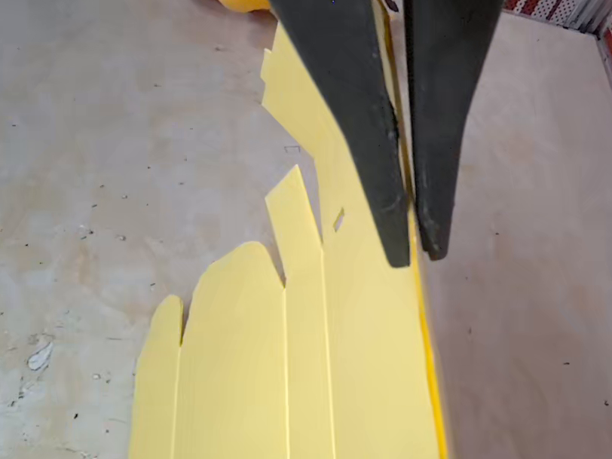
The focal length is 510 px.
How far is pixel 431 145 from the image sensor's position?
99 millimetres

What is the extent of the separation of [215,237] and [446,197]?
1.093 feet

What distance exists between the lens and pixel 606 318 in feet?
1.417

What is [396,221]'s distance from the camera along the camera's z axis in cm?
10.9

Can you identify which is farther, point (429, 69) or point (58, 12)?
point (58, 12)

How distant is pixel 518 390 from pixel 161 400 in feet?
0.848

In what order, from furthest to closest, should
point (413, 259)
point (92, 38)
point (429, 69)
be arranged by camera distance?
point (92, 38) > point (413, 259) > point (429, 69)

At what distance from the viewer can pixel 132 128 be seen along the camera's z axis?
0.460m

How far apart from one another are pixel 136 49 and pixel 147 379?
0.877 feet

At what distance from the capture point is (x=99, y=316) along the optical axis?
392 millimetres

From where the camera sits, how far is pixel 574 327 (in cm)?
42.5

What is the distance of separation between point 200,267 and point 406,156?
0.310 metres

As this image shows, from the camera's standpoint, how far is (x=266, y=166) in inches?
18.15

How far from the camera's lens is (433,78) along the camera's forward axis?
0.091 m

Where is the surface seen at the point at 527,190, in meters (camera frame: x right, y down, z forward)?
(0.226, -0.038, 0.490)

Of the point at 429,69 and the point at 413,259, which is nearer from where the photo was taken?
the point at 429,69

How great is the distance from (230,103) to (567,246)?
341mm

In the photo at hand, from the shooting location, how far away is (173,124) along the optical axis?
18.39 inches

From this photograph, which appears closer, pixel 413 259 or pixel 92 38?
pixel 413 259

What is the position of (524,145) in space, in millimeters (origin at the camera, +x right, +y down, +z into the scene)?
(236, -87, 517)

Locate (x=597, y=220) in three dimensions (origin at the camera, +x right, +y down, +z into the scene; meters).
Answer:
(0.308, -0.008, 0.485)

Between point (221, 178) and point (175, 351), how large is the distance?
0.468ft

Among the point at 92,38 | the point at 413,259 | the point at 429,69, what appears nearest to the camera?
the point at 429,69
